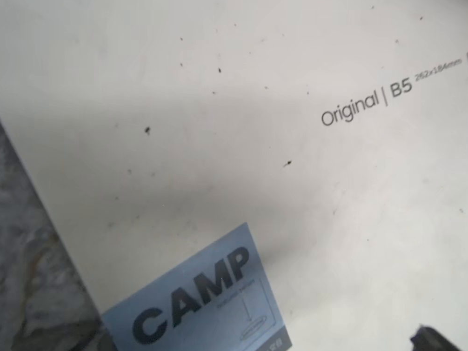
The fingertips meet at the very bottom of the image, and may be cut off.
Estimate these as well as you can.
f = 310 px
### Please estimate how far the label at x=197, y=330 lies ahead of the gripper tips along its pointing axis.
Approximately 15 mm

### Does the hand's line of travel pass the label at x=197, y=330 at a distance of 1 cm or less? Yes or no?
No

